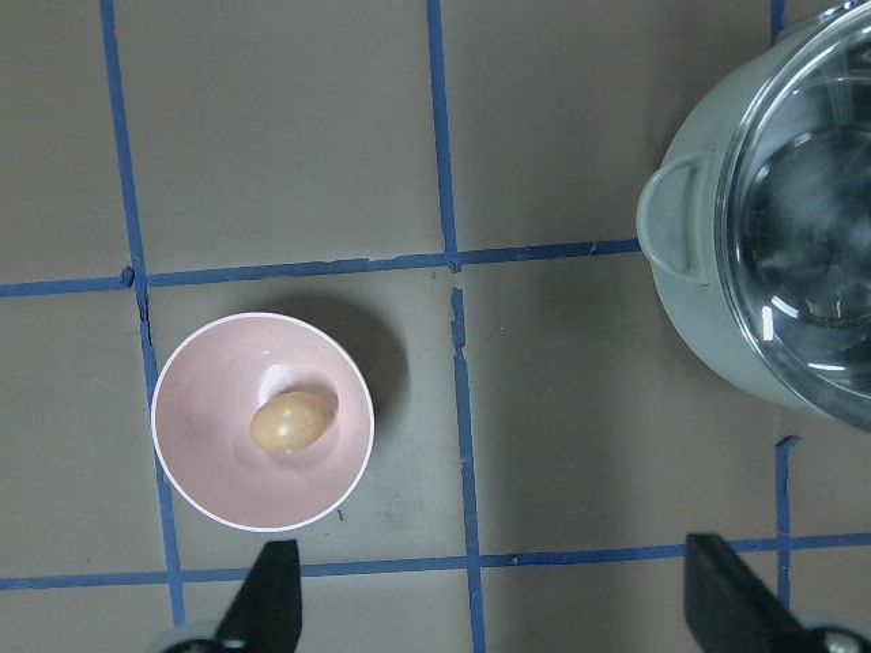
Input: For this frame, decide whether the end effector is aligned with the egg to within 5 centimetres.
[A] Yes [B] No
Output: B
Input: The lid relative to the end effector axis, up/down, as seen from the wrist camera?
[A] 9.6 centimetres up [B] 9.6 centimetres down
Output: A
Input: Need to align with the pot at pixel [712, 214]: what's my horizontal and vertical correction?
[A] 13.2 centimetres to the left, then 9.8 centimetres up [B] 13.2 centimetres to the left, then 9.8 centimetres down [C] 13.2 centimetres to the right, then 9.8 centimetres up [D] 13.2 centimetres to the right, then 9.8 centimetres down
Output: C
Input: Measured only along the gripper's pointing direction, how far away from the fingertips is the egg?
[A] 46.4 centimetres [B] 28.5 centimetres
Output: B
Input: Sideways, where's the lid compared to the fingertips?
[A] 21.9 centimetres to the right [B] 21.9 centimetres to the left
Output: A
